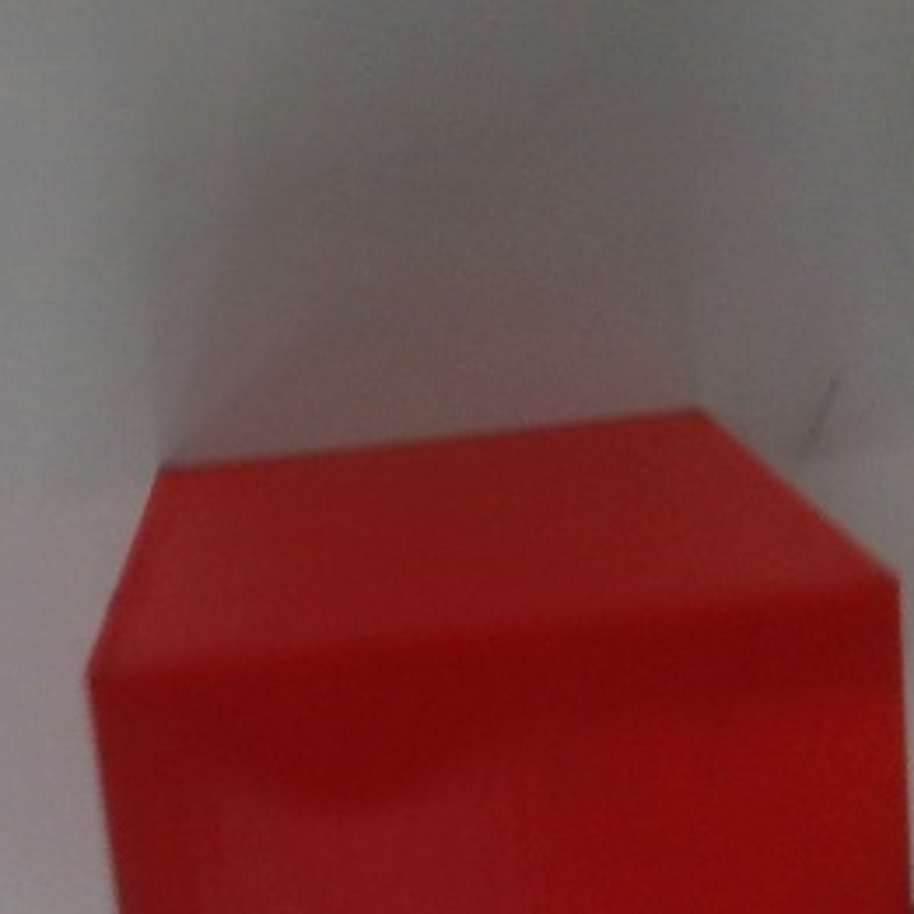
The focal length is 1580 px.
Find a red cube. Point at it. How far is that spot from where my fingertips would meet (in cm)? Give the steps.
Where the fingertips would meet: at (428, 837), depth ≈ 11.9 cm
Red cube: at (502, 719), depth ≈ 10.1 cm
Ahead = object depth - fingertip depth = 10.1 - 11.9 = -1.8 cm
Right of the fingertips ≈ 0.4 cm
Down from the fingertips ≈ -1.2 cm
Distance = √(ahead² + right² + down²) = √((-1.8)² + 0.4² + (-1.2)²) = 2.2 cm
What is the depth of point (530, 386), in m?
0.140
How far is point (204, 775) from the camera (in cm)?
10.1
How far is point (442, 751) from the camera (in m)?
0.101
